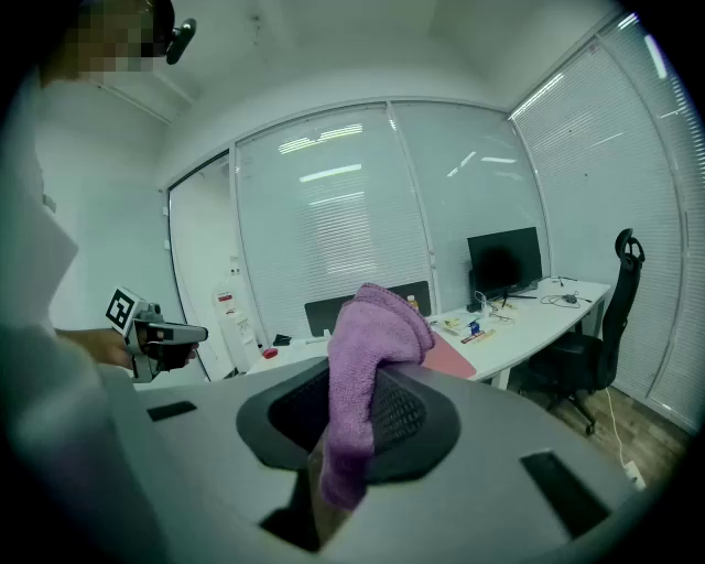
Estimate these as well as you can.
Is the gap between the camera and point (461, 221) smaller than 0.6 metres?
nope
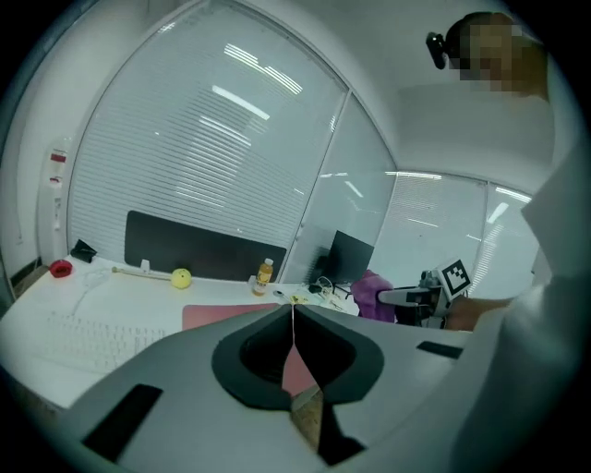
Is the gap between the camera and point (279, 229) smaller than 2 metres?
yep
